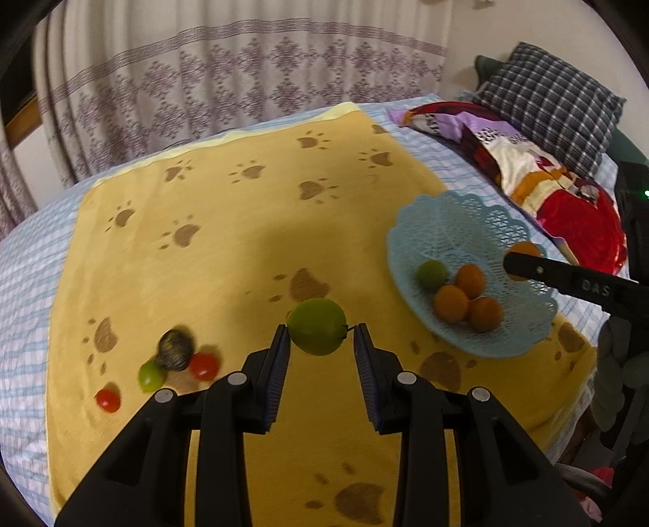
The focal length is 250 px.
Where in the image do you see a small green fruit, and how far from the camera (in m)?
(151, 375), 0.176 m

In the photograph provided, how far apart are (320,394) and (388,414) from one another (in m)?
0.146

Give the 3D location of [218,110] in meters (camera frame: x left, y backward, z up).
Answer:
(0.351, -0.675, 0.534)

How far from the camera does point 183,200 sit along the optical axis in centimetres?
34.4

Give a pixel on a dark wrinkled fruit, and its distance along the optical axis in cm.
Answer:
(175, 350), 19.5 cm

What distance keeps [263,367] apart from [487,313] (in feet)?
0.733

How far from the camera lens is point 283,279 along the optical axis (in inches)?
10.62

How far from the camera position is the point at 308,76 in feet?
2.184

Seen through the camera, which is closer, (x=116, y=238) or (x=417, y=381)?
(x=417, y=381)

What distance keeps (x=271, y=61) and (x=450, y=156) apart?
66.3 centimetres

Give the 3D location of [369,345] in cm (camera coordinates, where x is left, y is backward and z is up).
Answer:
(-2.0, -10.0, -3.3)

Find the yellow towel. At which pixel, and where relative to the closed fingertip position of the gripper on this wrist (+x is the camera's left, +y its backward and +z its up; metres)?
(226, 251), offset (0.116, -0.158, 0.054)

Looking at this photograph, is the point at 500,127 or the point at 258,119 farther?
the point at 258,119

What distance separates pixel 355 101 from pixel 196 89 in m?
0.605

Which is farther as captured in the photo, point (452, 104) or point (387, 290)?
point (452, 104)

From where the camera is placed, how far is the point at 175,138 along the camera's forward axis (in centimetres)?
69.1

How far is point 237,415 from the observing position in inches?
2.58

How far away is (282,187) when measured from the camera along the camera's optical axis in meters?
0.365

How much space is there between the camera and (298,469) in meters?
0.149

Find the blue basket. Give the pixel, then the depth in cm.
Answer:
(463, 215), 29.1 cm

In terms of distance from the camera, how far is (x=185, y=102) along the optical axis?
596 millimetres
